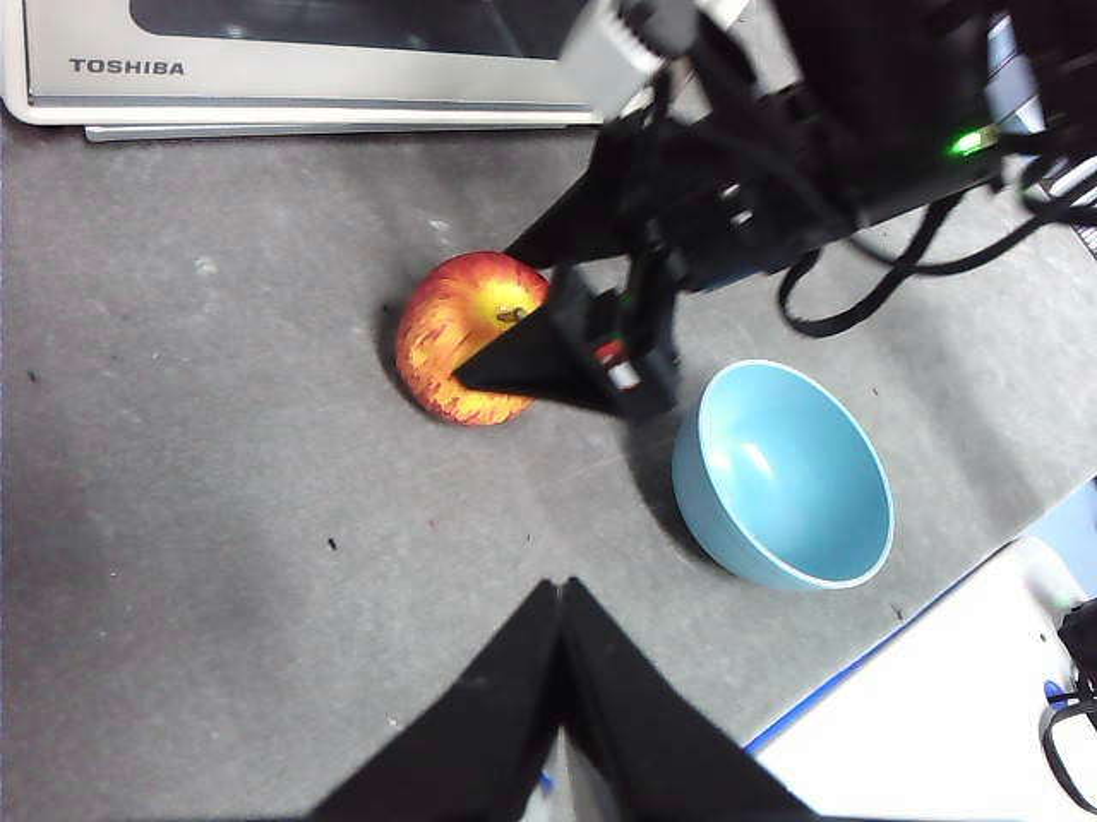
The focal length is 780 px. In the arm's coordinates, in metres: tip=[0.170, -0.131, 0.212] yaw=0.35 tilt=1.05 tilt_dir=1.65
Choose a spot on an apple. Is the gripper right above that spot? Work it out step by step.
Apple: at (460, 329)
Where the gripper would land: (317, 808)
Error right in the picture: about 0.015 m
Error up in the picture: about 0.169 m
Picture right, in the arm's axes = (cos(yaw), sin(yaw)) = (cos(0.35), sin(0.35)) = (0.939, 0.343)
Picture up, in the arm's axes = (-sin(yaw), cos(yaw)) = (-0.343, 0.939)
Move = error right * picture right + error up * picture up = 0.015 * (0.939, 0.343) + 0.169 * (-0.343, 0.939) = (-0.044, 0.164) m
Target = tip + move = (0.170, -0.131) + (-0.044, 0.164) = (0.126, 0.033) m
Length of the move = sqrt((-0.044)^2 + 0.164^2) = 0.170 m
Lined up (within 0.02 m)? 0.170 >= 0.02, so no
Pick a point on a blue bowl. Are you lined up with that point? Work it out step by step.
Blue bowl: at (782, 476)
Where the gripper would land: (317, 808)
Error right in the picture: about 0.224 m
Error up in the picture: about 0.181 m
Picture right, in the arm's axes = (cos(yaw), sin(yaw)) = (cos(0.35), sin(0.35)) = (0.939, 0.343)
Picture up, in the arm's axes = (-sin(yaw), cos(yaw)) = (-0.343, 0.939)
Move = error right * picture right + error up * picture up = 0.224 * (0.939, 0.343) + 0.181 * (-0.343, 0.939) = (0.148, 0.247) m
Target = tip + move = (0.170, -0.131) + (0.148, 0.247) = (0.318, 0.116) m
Length of the move = sqrt(0.148^2 + 0.247^2) = 0.288 m
Lined up (within 0.02 m)? 0.288 >= 0.02, so no
